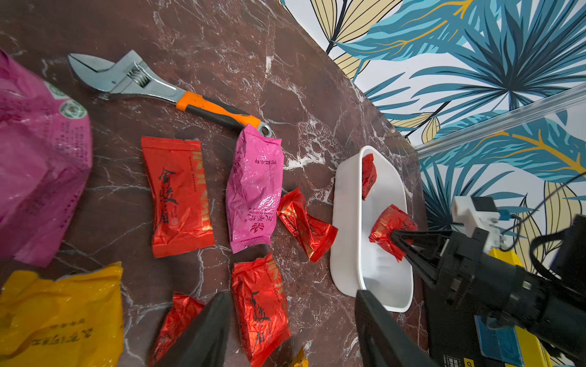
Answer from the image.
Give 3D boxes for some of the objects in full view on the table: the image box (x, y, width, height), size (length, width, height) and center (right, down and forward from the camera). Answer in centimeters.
pink foil packet: [226, 125, 58, 128], [12.1, 5.2, 4.8], [-4.8, 0.8, 24.1] cm

